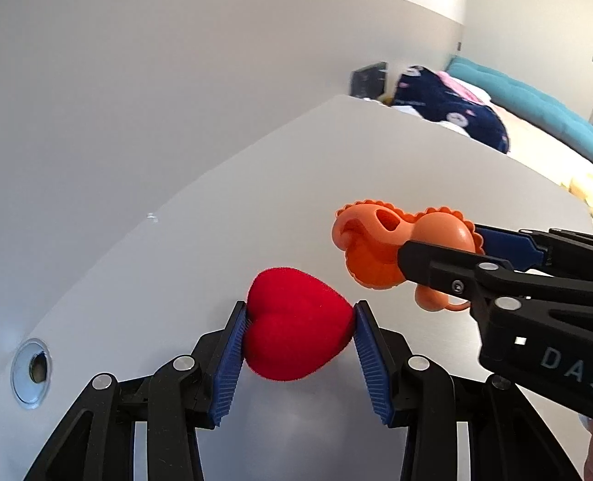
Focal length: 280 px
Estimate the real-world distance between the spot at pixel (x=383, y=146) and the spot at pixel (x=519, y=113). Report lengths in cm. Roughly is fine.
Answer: approximately 174 cm
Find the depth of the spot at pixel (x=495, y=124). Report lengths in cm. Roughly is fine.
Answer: approximately 48 cm
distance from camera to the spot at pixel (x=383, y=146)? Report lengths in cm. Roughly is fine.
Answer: approximately 34 cm
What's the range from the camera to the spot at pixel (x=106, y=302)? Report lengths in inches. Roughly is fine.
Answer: approximately 8 in
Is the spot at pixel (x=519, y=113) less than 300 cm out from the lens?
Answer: yes
